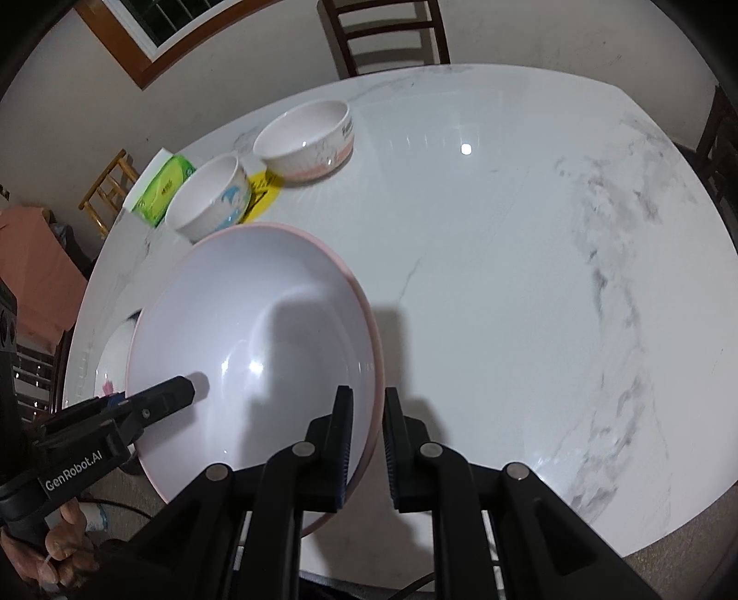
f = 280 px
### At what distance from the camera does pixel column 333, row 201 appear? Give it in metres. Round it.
0.27

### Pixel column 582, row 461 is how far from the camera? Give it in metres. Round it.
0.13

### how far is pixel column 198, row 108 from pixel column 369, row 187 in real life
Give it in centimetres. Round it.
119

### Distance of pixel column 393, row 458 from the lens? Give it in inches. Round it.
3

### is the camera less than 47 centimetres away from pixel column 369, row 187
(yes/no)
Yes.

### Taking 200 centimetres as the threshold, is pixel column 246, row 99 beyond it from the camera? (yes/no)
No.

